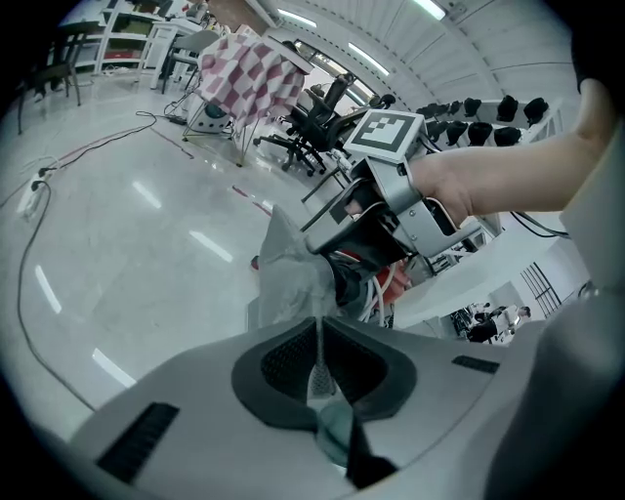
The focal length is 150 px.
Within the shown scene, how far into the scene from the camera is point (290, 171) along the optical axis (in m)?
1.257

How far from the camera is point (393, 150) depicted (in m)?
0.106

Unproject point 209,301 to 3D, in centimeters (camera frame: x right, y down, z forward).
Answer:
(-32.0, 16.3, 37.9)

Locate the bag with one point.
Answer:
(286,275)

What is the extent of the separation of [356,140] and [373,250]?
0.127 m

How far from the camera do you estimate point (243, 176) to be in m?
0.793

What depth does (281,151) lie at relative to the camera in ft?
4.548

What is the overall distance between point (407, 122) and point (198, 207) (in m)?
0.695

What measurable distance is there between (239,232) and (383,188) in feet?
1.965

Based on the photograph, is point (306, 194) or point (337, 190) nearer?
point (306, 194)

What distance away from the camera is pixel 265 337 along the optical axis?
0.245 feet

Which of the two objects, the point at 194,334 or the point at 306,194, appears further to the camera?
the point at 306,194

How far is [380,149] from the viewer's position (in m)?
0.113

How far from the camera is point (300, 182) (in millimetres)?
1253

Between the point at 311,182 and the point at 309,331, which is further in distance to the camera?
the point at 311,182

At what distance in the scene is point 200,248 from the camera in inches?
17.27

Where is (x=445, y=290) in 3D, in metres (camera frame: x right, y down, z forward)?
(0.881, 0.289, 0.781)

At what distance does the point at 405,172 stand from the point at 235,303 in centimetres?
52.6
